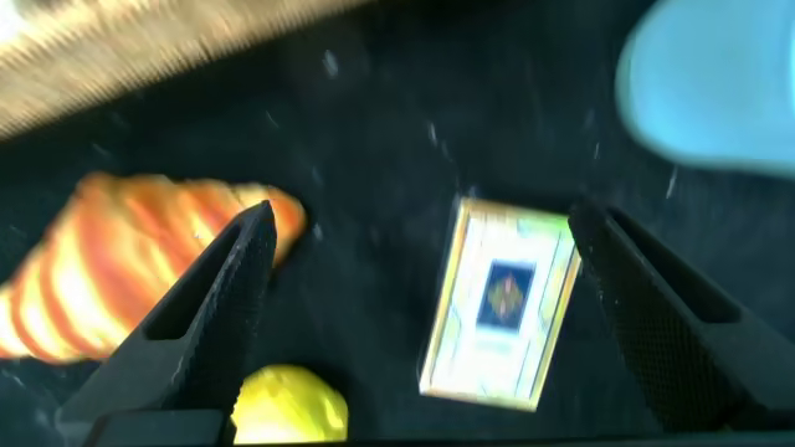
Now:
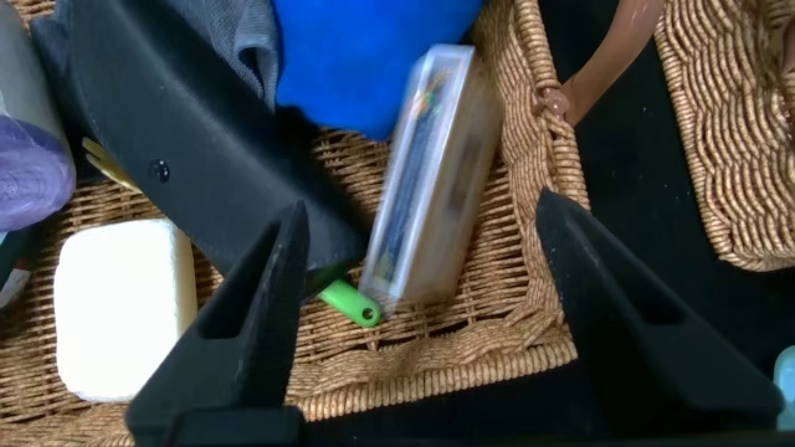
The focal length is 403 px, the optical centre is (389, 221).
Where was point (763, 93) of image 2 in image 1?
out of view
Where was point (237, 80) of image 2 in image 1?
out of view
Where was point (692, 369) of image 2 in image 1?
on the gripper
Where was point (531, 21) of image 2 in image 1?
out of view
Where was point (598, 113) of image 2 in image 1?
out of view
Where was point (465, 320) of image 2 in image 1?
out of view
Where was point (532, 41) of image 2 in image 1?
out of view
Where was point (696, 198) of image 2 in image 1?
out of view
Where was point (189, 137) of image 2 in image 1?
out of view
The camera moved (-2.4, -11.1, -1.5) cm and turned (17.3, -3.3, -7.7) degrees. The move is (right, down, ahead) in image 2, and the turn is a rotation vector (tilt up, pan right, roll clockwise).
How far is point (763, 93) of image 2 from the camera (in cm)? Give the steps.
In image 1: out of view, so can't triangulate
Depth ≈ 18.2 cm
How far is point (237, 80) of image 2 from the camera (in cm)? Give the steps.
In image 1: out of view, so can't triangulate
Depth ≈ 17.7 cm
